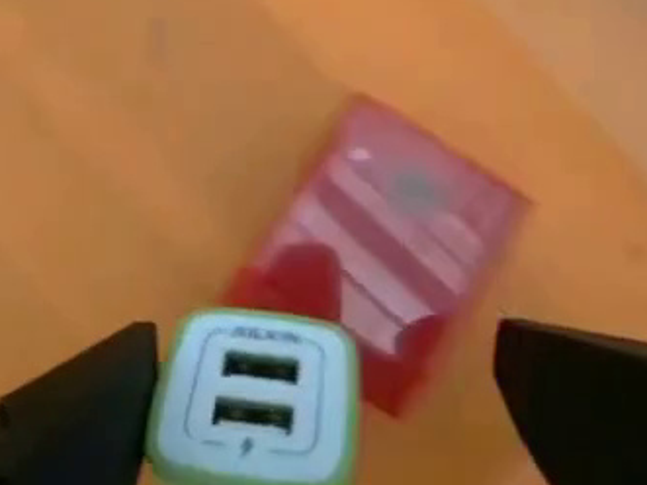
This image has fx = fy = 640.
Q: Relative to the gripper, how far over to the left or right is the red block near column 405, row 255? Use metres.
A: 0.018 m to the right, roughly.
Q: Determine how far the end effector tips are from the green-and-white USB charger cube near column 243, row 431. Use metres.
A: Something like 0.025 m.
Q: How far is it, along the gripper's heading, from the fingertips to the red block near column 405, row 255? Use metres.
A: Something like 0.033 m.
